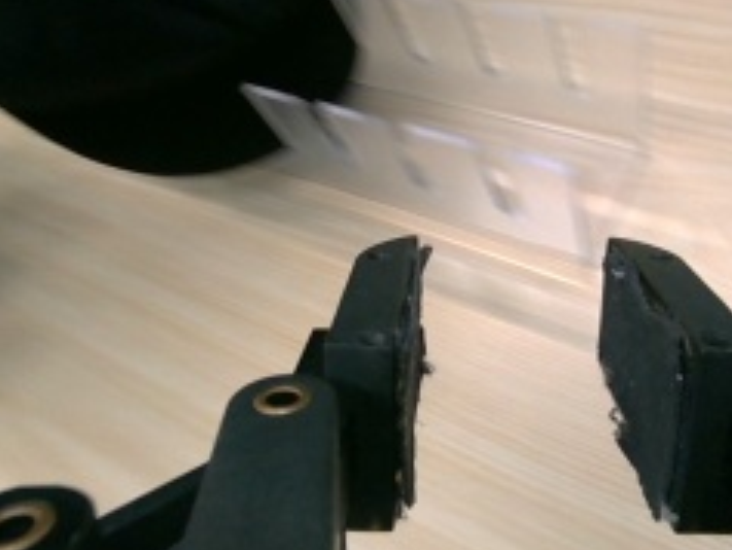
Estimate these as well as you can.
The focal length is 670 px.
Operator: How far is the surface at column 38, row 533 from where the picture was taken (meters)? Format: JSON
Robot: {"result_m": 0.060}
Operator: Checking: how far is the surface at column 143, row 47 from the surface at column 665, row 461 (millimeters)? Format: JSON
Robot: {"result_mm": 220}
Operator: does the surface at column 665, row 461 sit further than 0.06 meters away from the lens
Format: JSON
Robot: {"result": true}
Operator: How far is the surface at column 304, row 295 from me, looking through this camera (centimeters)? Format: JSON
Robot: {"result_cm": 30.4}
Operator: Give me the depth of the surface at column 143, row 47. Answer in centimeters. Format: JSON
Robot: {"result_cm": 23.8}
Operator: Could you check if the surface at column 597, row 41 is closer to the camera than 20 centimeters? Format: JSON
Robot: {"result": false}
